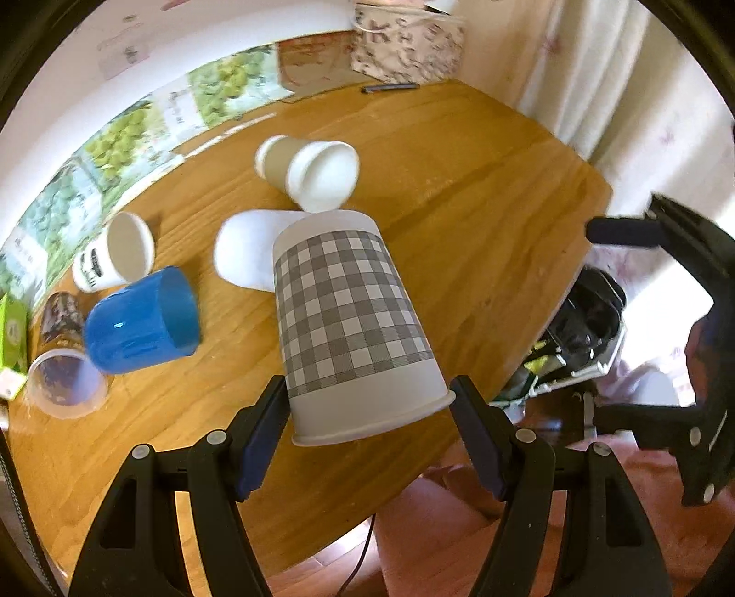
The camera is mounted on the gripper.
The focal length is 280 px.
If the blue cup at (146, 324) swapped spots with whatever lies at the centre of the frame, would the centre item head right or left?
left
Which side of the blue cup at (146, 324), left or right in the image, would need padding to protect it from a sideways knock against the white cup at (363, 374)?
right
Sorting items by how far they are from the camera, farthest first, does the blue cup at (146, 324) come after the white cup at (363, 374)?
no
